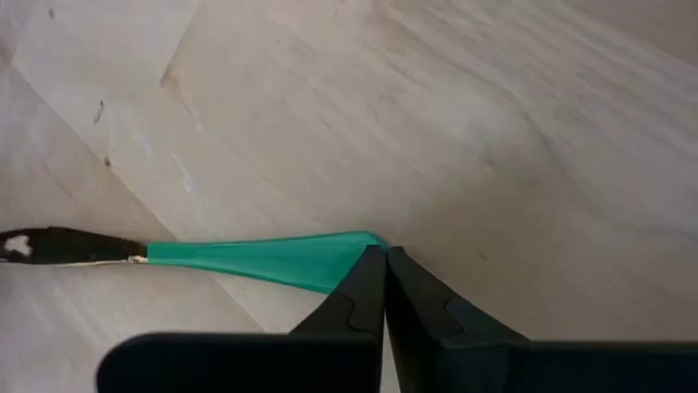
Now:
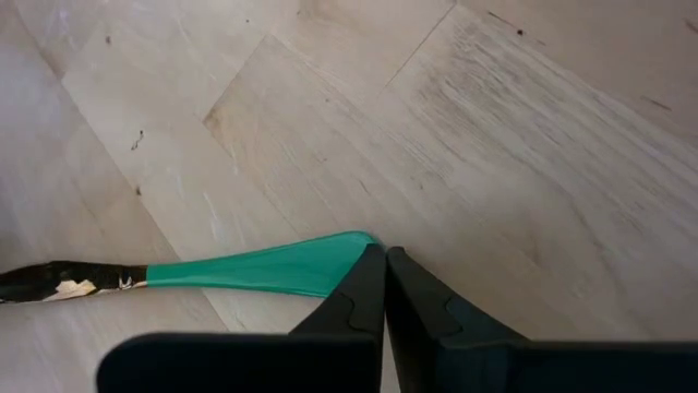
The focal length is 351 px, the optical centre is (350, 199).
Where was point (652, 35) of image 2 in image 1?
out of view
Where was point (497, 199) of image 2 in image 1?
[450, 112]
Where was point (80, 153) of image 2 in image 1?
[43, 134]
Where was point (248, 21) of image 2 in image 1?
out of view
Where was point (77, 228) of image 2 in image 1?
[55, 209]
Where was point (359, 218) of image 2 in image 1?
[323, 152]
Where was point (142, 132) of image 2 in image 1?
[102, 103]
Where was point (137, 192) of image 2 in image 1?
[107, 163]
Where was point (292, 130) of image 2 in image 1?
[248, 76]
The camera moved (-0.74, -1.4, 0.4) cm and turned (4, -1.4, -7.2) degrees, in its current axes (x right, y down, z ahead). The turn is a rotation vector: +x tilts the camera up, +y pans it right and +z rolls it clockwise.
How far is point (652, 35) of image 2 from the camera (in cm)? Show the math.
Same point in image 1: out of view, so can't triangulate
Estimated depth: about 8.6 cm
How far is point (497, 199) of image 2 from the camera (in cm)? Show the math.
Same point in image 1: (450, 112)
Lens distortion: small
With the camera's turn undone = (450, 112) rotated by (-4, 1.4, 7.2) degrees = (466, 151)
Shift in y = 151 - 199 = -48 px
Pixels from centre = 151 - 199 = -48 px
Depth = (focal length * move down - pixels from centre * move ahead) / shift = (351 * (-1.4) - (-48) * 0.4) / (-48) = (-491.4 - (-19.2)) / (-48) = -472.2 / (-48) = 9.8 cm
